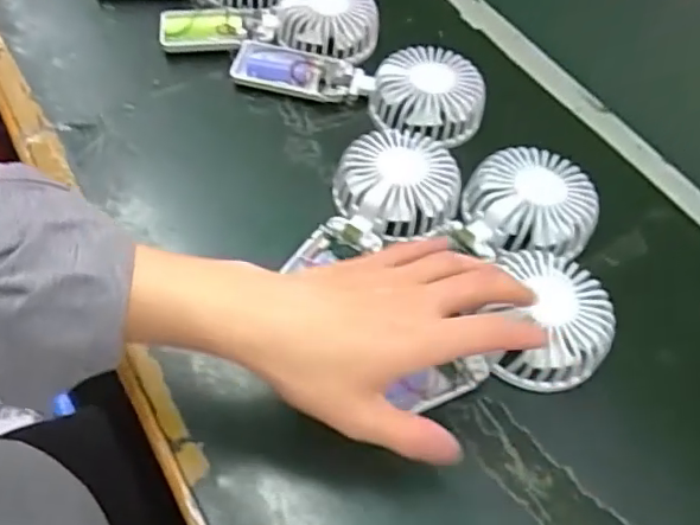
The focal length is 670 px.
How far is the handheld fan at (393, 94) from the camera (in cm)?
53.6
